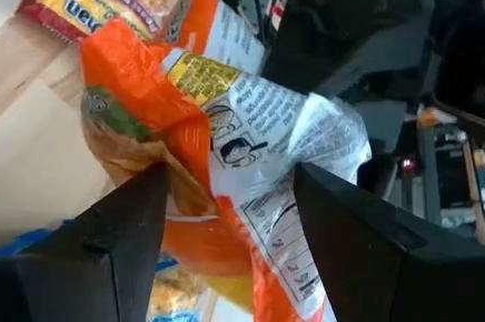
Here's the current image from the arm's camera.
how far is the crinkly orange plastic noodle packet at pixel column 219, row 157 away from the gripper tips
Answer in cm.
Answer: 1.6
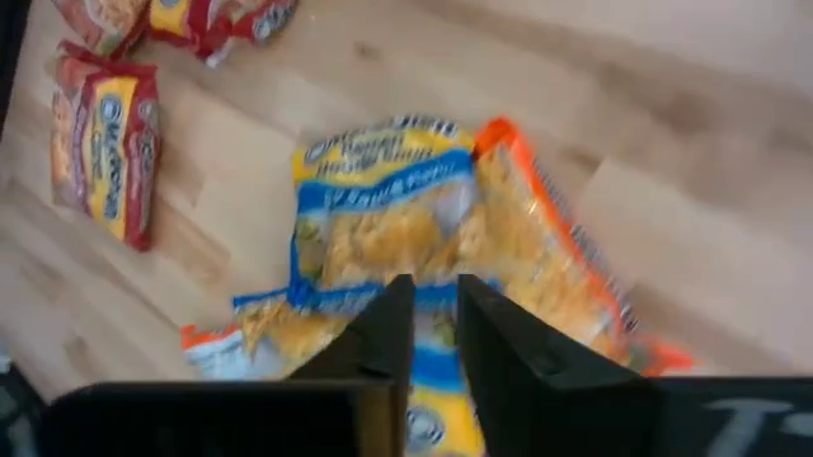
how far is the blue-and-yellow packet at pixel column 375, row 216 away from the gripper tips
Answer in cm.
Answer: 9.8
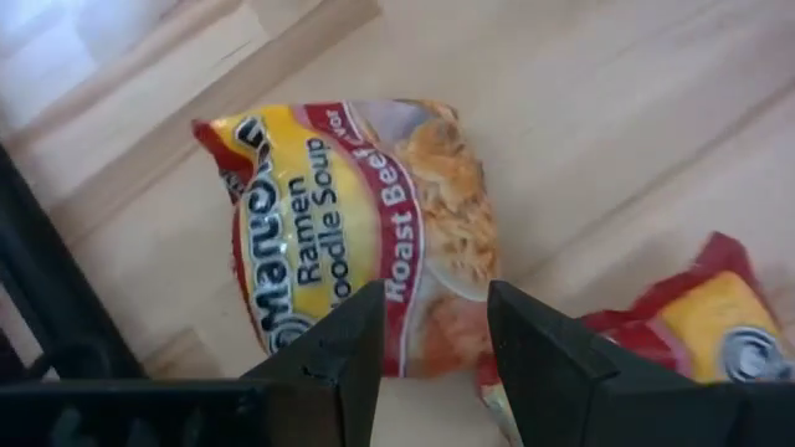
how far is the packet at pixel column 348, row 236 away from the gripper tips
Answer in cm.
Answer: 5.1
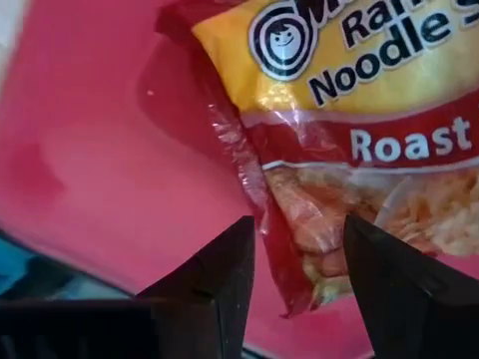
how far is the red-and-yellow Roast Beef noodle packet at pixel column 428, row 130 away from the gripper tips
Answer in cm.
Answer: 4.9
